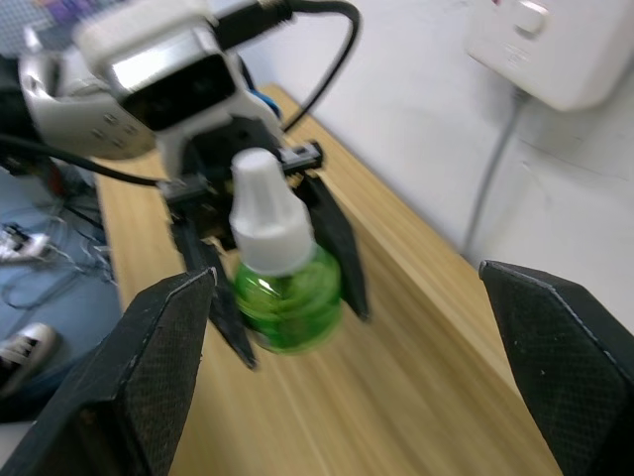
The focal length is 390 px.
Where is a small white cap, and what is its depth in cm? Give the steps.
Location: (269, 220)
Edge pixels: (251, 148), (283, 274)
Span in the image = √((283 − 251)² + (274 − 148)²) = 130 px
Actual span ≈ 4.5 cm
Depth = focal length × actual span / span in the image = 390 × 4.5 / 130 = 13.5 cm
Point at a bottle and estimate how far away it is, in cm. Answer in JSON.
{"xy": [287, 285], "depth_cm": 14.0}
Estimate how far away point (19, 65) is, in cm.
21.0
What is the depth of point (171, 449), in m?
0.073
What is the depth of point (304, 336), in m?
0.148
